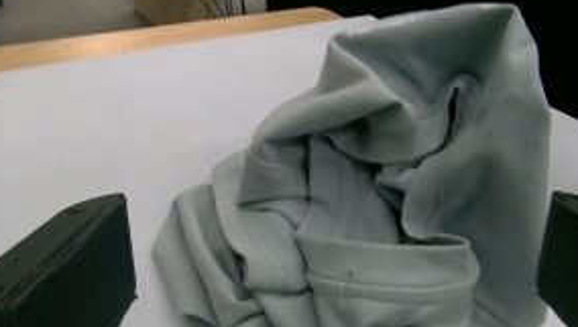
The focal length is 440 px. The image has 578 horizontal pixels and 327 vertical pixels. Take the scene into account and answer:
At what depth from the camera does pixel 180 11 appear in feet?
5.77

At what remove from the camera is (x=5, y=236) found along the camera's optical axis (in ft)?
0.81

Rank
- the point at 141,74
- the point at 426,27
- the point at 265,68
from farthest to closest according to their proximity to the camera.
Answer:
the point at 265,68
the point at 141,74
the point at 426,27

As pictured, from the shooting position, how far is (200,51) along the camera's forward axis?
488 mm

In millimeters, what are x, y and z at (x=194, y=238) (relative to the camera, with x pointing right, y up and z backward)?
(-51, -41, -238)

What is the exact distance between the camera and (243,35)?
1.787 feet

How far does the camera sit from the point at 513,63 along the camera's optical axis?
182 millimetres

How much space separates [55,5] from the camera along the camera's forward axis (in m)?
1.94

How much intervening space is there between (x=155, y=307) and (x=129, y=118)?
186 millimetres

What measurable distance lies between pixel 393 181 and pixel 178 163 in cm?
17.2

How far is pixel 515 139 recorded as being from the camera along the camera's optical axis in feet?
0.59

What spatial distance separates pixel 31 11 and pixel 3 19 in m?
0.14

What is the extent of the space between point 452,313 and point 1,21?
2020 millimetres

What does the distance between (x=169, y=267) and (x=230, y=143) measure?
0.14 meters

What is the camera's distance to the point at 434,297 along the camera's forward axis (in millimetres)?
186

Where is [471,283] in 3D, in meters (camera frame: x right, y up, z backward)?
(0.080, -0.053, -0.190)

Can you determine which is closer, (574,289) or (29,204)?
(574,289)

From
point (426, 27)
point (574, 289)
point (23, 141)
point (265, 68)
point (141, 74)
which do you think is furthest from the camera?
point (265, 68)

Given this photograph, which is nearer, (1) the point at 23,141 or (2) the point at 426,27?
(2) the point at 426,27

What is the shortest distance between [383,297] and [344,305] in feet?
0.06

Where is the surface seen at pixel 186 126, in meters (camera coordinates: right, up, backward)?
(-0.085, 0.030, -0.366)

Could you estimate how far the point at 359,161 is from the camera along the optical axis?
228mm
